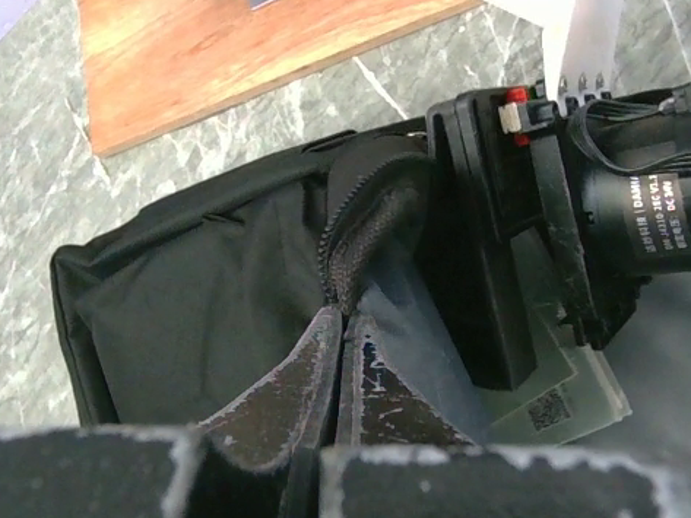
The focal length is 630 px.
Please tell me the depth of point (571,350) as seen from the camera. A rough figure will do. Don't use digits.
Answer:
Twenty-four centimetres
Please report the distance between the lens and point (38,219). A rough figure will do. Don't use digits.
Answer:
Fifty-seven centimetres
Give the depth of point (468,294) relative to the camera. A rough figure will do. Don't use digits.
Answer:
Twenty-one centimetres
